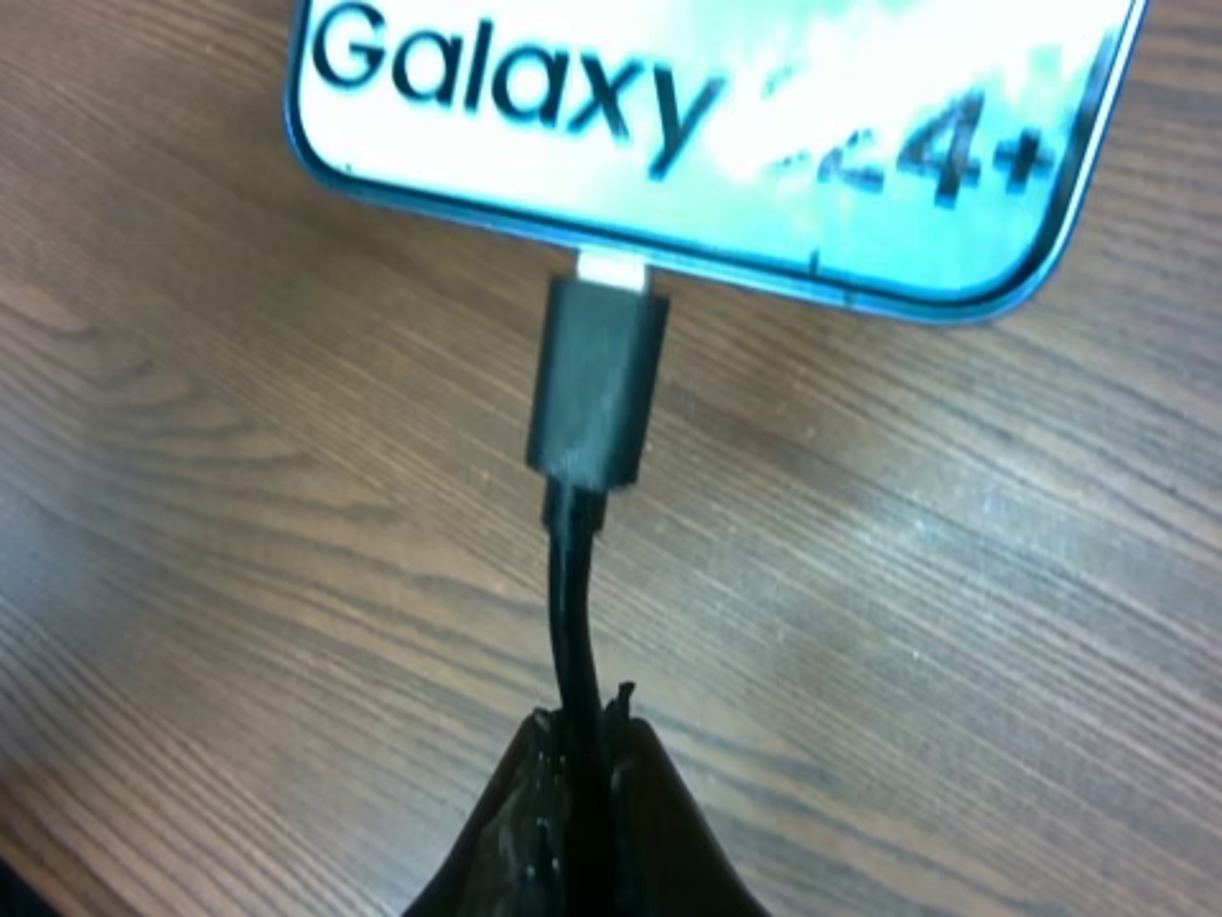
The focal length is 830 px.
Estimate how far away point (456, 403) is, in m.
0.320
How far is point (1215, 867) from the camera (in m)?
0.233
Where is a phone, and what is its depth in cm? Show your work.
Location: (826, 151)
Endpoints: (304, 161), (1093, 161)
Apparent size = 1093 - 304 = 789 px
Real size ≈ 7.2 cm
Depth = focal length × real size / apparent size = 830 × 7.2 / 789 = 7.6 cm
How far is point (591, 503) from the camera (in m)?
0.085
